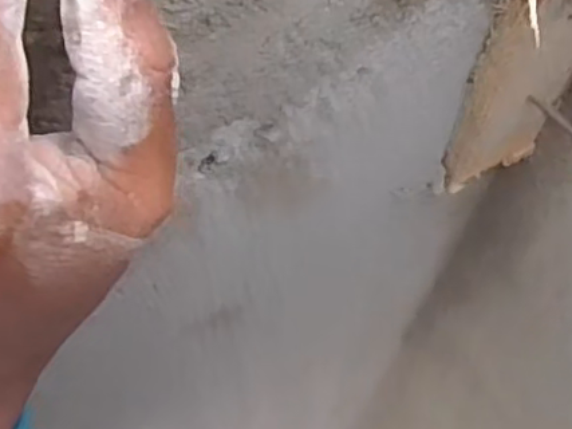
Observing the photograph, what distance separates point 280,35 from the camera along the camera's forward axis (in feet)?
0.767

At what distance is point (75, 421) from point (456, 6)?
0.304 metres

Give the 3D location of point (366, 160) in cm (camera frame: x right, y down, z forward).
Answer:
(3.4, -2.3, 34.8)

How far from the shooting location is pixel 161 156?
0.175 metres

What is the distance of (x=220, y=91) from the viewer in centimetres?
23.9

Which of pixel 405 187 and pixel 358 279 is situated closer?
pixel 405 187

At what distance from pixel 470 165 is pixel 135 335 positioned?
18.2 centimetres

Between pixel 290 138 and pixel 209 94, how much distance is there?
58 millimetres

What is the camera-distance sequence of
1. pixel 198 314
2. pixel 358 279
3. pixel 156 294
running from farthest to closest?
1. pixel 358 279
2. pixel 198 314
3. pixel 156 294

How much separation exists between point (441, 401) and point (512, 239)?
321mm

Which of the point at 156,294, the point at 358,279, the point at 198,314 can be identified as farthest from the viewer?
the point at 358,279

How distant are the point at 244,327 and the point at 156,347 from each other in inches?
2.49

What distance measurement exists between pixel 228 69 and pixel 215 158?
1.83 inches

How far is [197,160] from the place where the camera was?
0.873ft

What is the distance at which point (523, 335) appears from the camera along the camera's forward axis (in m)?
0.561

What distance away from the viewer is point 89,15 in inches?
6.07

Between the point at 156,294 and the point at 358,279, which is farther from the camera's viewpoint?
the point at 358,279

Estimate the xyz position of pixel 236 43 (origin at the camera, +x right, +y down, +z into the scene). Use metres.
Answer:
(-0.014, -0.047, 0.224)

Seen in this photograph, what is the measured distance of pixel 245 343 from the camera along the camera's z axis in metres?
0.468

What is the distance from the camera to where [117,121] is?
0.538 feet

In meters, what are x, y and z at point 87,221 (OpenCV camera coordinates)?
(-0.042, 0.002, 0.170)

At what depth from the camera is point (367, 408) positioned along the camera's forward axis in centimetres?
92.8
